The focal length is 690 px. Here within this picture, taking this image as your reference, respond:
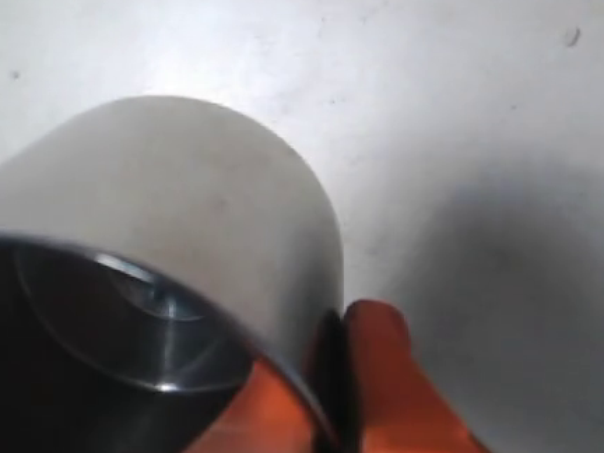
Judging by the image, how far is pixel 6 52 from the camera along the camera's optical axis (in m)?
0.26

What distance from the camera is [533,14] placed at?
0.16 m

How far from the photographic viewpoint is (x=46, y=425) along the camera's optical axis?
0.14 metres

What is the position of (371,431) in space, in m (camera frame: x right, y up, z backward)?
(0.008, -0.023, -0.080)

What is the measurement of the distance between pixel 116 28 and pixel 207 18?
0.04m

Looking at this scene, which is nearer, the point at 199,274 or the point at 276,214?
the point at 199,274

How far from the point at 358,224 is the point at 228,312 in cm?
10.7

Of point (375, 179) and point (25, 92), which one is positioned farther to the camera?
point (25, 92)

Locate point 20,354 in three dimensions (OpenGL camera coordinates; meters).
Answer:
(-0.055, -0.025, -0.142)

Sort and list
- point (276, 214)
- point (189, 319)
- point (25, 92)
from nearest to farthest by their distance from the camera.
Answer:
1. point (276, 214)
2. point (189, 319)
3. point (25, 92)

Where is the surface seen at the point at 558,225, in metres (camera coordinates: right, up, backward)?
(0.061, 0.000, -0.161)

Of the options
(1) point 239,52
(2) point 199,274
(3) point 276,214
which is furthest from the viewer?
(1) point 239,52

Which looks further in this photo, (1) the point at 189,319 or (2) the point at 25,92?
(2) the point at 25,92

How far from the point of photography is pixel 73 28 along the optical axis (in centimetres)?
23.8

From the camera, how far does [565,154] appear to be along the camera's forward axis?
0.16 m

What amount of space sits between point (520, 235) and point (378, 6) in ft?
0.23

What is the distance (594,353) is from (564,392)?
0.040 feet

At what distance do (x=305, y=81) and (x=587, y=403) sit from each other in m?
0.11

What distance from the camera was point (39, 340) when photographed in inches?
5.77

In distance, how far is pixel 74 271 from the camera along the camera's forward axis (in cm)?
14.7

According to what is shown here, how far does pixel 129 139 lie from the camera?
0.11m

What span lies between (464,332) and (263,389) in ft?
0.32

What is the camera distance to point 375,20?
18.1 centimetres
